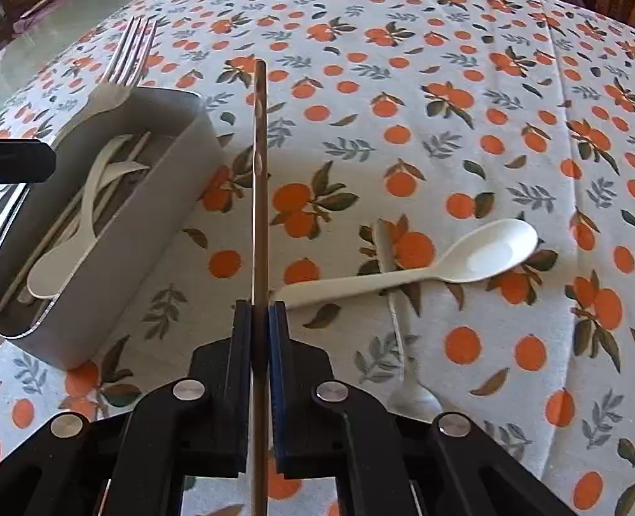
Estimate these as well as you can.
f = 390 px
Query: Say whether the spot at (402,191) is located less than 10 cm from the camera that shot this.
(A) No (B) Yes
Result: A
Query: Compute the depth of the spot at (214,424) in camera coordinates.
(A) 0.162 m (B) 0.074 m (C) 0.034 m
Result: B
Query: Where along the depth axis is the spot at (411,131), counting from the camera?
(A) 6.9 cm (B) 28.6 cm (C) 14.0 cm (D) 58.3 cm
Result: B
